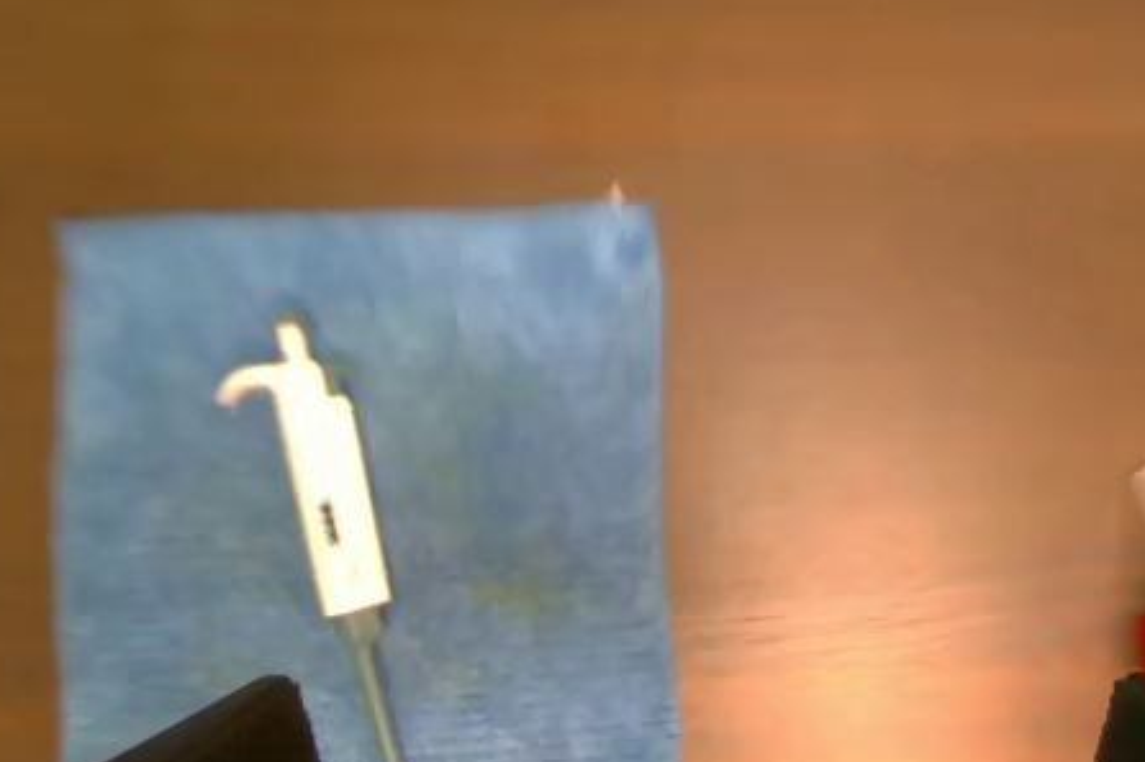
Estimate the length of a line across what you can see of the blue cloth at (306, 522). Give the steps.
True span ≈ 30.0 cm
Opposite edges: (53, 533), (664, 508)
Span in pixels = √((664 − 53)² + (533 − 508)²) = 612 px
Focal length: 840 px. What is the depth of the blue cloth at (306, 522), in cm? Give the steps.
Depth = focal length × true span ÷ span in pixels = 840 × 30.0 ÷ 612 = 41.2 cm
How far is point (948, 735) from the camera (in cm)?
42.9
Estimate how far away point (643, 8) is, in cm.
44.3
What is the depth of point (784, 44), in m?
0.447
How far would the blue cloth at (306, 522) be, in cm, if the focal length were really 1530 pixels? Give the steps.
Depth = focal length × true span ÷ span in pixels = 1530 × 30.0 ÷ 612 = 75.0 cm
